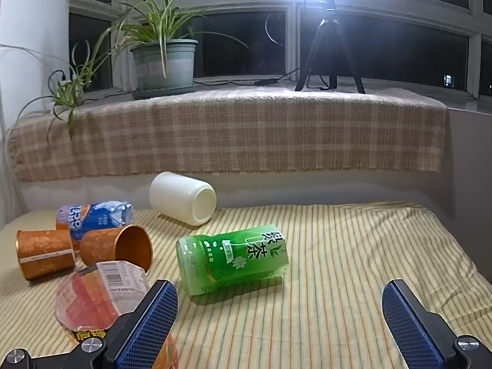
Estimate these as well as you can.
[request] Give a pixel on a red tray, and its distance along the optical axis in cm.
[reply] I don't see any red tray in this image.
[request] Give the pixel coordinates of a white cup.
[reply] (183, 198)
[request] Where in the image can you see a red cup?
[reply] (102, 302)
